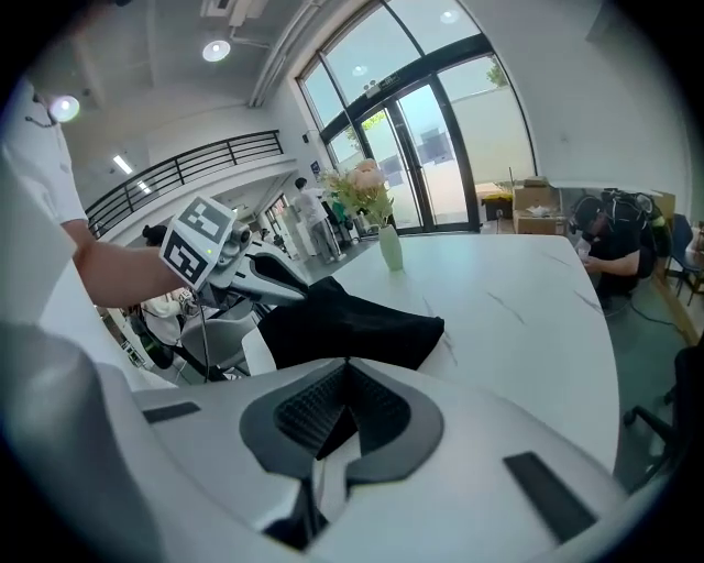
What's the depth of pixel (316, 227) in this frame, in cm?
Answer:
329.5 cm from the camera.
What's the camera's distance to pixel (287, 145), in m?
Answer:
Around 3.645 m.
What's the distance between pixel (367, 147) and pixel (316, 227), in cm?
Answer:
I'd say 188.2 cm.
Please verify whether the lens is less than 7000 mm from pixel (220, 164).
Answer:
yes
